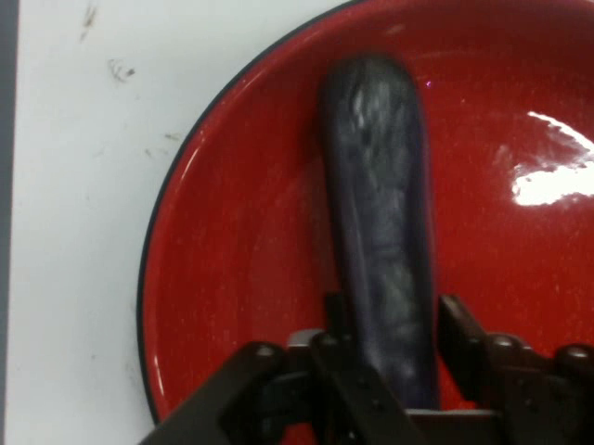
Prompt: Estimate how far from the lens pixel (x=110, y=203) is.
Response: ~0.266 meters

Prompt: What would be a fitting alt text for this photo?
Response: A robot gripper reaches around a long, dark purple object on a shiny red plate.

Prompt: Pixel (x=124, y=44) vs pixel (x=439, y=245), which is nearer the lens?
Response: Pixel (x=439, y=245)

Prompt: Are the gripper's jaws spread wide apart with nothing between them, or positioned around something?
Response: They are positioned around one end of a long, dark object.

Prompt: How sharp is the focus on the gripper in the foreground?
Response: Soft and blurry

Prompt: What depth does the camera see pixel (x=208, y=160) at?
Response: ~0.227 meters

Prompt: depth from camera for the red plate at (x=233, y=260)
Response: ~0.241 meters

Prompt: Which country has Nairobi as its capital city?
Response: Nairobi is the capital of Kenya.

